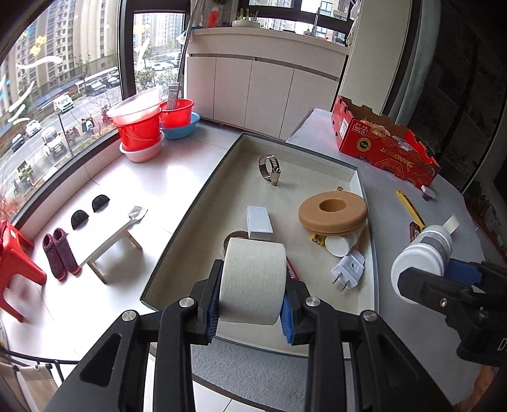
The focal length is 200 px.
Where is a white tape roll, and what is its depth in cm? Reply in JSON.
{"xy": [252, 286], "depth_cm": 8.5}
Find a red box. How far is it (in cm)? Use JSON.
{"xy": [400, 155], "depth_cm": 33.4}
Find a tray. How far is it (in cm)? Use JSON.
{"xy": [236, 185], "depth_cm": 26.5}
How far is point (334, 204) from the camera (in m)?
0.22
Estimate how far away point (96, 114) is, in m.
0.90
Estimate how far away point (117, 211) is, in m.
0.64
